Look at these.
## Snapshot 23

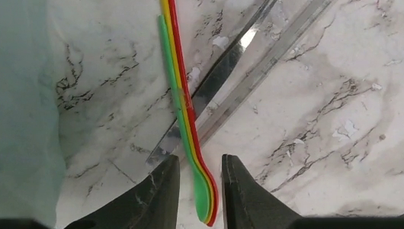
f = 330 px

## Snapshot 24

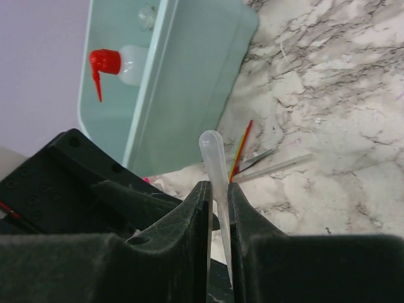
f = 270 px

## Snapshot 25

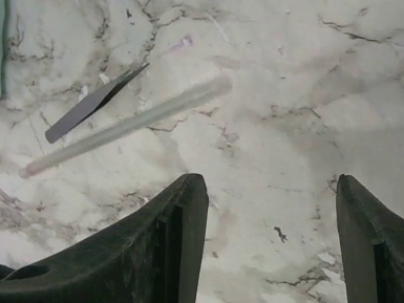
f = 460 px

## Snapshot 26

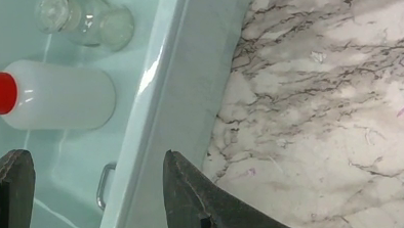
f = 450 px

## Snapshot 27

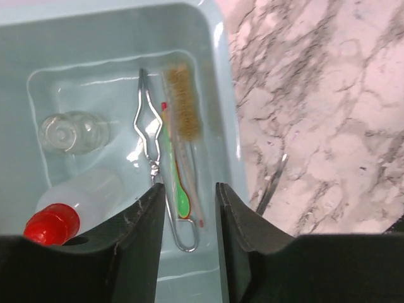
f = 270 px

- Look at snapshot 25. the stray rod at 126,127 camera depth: 274 millimeters.
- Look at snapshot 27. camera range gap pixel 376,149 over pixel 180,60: 50 millimeters.
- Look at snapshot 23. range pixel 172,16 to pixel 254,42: 44 millimeters.
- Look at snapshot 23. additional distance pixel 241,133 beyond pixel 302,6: 27 millimeters.
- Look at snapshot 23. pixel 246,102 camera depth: 185 millimeters.
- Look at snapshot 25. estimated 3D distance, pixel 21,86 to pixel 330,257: 233 millimeters.
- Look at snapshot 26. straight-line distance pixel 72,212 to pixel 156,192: 159 millimeters.
